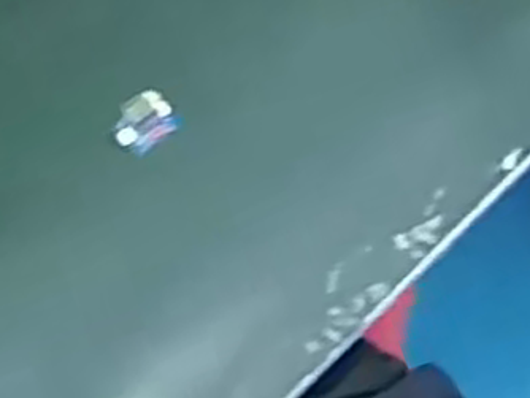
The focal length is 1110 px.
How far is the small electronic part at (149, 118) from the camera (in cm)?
56.9
